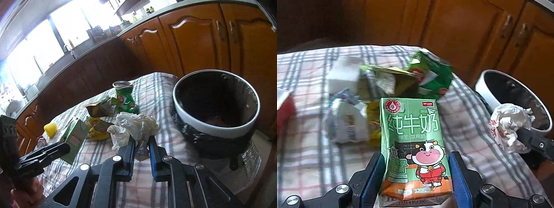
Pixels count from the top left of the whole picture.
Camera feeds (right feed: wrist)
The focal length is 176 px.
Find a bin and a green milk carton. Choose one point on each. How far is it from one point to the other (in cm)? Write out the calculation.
Bin: pixel (514, 95), depth ≈ 42.5 cm
Green milk carton: pixel (413, 141), depth ≈ 12.4 cm
Offset across the image ≈ 28.3 cm
Depth offset = 42.5 − 12.4 = 30.1 cm
Total distance = √(offset across the image² + depth offset²) = √(28.3² + 30.1²) = 41.3 cm
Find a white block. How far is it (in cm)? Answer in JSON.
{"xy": [344, 73], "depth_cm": 25.0}
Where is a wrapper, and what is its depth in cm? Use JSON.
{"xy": [509, 124], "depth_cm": 17.4}
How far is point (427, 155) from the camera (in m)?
0.116
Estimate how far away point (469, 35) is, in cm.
70.1
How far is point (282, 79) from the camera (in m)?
0.250
